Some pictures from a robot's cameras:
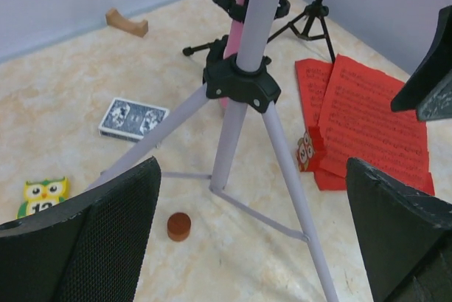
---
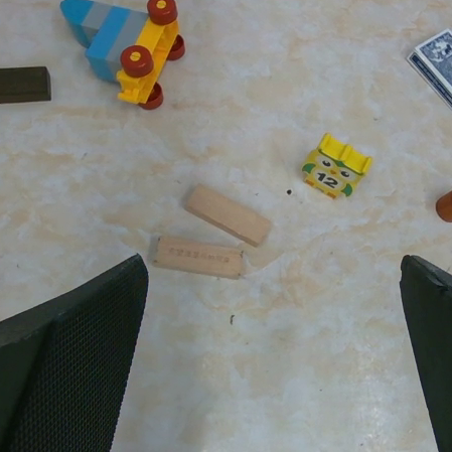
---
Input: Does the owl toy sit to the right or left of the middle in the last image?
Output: right
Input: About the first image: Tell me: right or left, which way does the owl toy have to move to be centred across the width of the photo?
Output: right
